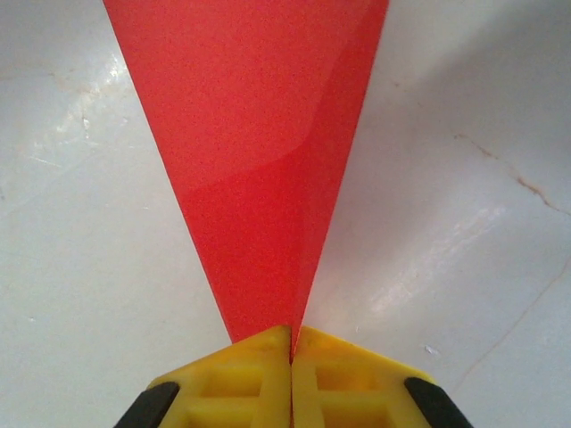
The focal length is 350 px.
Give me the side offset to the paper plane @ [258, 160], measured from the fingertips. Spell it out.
left: ten millimetres
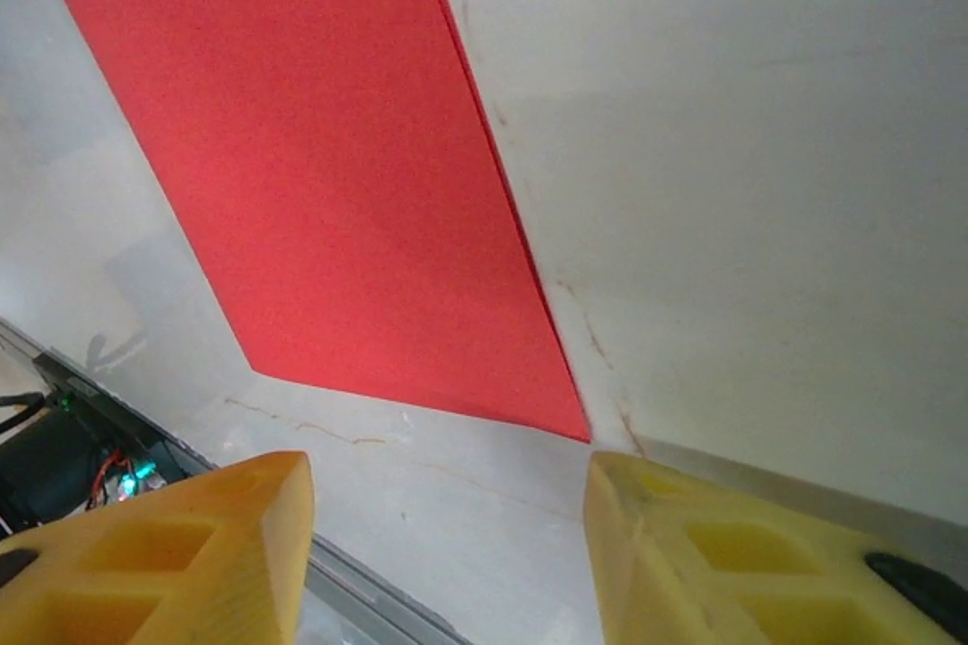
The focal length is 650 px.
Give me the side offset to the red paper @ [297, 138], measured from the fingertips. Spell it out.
left: twenty-six millimetres
